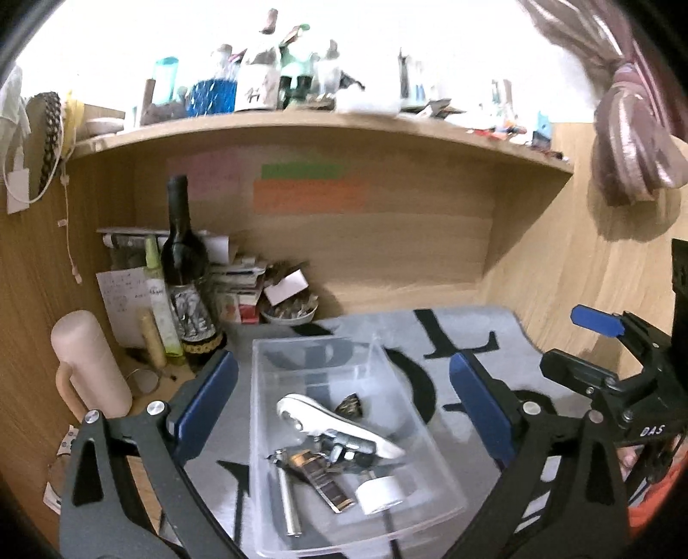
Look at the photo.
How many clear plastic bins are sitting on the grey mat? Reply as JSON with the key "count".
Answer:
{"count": 1}
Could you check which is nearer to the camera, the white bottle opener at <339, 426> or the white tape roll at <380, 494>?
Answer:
The white tape roll.
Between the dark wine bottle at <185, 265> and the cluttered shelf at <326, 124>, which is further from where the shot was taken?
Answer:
The dark wine bottle.
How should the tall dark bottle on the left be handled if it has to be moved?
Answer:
Grip it firmly around the body and keep it upright, since it is tall, probably glass and could tip over.
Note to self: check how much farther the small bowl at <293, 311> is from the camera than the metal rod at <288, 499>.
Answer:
Approx. 26.1 centimetres.
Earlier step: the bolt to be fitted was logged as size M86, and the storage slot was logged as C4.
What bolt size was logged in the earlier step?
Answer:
M86
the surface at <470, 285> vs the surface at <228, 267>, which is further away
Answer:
The surface at <470, 285>.
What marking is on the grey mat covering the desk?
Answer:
Large black lettering
